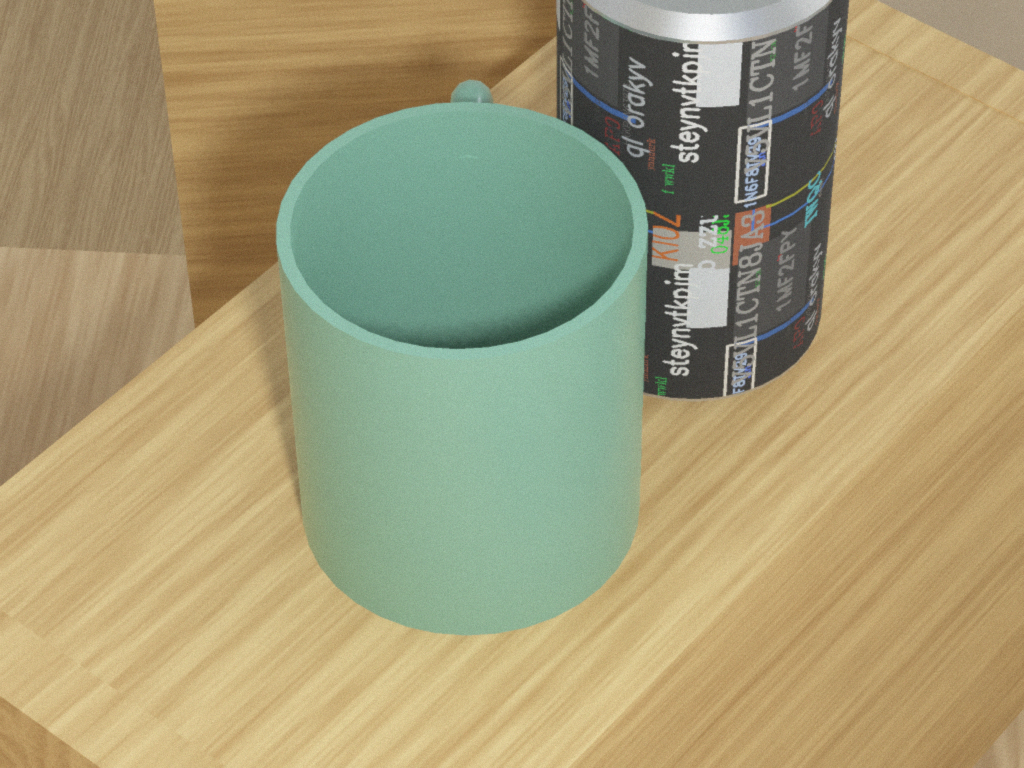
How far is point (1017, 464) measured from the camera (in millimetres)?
818

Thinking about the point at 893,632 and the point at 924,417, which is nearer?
the point at 924,417

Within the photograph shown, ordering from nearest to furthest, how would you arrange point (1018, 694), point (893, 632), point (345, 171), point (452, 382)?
point (452, 382)
point (345, 171)
point (893, 632)
point (1018, 694)

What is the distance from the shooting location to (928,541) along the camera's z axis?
78.9cm

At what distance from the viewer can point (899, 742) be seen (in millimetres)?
852

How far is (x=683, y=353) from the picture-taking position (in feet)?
2.369

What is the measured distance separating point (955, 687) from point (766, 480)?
17.5 cm

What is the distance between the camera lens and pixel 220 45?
0.883 m

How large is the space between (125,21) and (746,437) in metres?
1.796

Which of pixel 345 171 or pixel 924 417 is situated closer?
pixel 345 171

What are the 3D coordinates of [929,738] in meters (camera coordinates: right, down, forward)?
(0.121, 0.102, 0.873)

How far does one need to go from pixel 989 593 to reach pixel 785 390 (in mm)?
143

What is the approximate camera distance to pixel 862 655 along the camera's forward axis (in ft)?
2.591

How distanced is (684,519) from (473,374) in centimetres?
10.5

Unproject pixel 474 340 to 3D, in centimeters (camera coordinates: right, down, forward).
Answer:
(-0.9, -1.1, 73.1)

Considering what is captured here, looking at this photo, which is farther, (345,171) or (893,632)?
(893,632)

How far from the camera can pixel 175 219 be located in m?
2.300

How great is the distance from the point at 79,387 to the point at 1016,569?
0.345 meters

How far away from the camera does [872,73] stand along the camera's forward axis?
0.823 meters

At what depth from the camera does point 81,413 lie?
102.9 cm

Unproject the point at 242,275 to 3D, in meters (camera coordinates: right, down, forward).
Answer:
(-0.085, -0.034, 0.951)

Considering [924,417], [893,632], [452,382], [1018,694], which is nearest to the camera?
[452,382]

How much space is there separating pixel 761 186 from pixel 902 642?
0.579 feet
